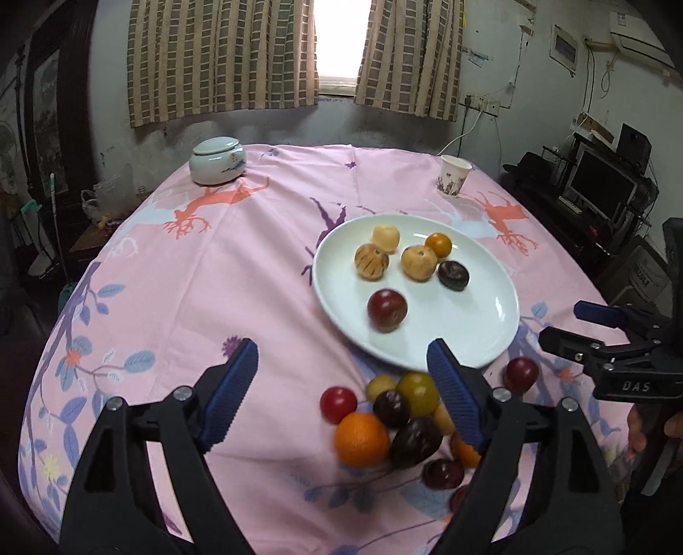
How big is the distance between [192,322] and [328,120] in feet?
3.579

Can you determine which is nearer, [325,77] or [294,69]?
[294,69]

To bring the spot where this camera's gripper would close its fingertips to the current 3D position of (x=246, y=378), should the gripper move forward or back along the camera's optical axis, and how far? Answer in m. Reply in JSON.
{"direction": "back", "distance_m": 0.031}

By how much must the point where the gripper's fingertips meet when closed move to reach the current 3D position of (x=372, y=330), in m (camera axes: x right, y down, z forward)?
(0.031, 0.025, 0.129)

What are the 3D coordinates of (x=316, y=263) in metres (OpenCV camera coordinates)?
(-0.027, -0.008, 0.288)

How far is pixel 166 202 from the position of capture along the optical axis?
43.4 centimetres

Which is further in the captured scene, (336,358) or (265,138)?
(265,138)

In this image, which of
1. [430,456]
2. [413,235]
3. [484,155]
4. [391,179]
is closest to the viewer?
[430,456]

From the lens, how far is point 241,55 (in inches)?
28.50

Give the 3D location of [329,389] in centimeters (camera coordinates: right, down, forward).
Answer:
(-1.0, 9.5, 19.6)

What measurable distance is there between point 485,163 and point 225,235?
1.383 metres

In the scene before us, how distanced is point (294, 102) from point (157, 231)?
81.4 centimetres

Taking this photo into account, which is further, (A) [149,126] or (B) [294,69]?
(A) [149,126]

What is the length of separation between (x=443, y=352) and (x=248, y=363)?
8.3 centimetres

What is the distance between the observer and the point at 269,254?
1.134ft

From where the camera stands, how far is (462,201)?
520 millimetres

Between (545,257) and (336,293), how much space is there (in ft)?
1.346

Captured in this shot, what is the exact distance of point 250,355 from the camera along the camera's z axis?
0.106 m

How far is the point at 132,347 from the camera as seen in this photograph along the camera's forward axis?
0.692ft

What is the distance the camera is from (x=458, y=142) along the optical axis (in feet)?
3.681

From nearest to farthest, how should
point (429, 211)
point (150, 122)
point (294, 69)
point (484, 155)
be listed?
point (429, 211) < point (294, 69) < point (150, 122) < point (484, 155)

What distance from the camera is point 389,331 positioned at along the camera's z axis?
0.262m

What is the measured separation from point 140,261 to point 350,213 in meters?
0.349

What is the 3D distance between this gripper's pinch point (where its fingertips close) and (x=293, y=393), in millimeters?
117

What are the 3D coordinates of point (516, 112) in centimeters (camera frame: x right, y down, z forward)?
(95.7, -86.5, 100.2)

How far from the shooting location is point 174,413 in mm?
60

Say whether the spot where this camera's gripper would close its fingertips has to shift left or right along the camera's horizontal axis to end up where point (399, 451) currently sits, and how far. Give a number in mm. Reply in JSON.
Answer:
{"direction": "right", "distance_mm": 41}
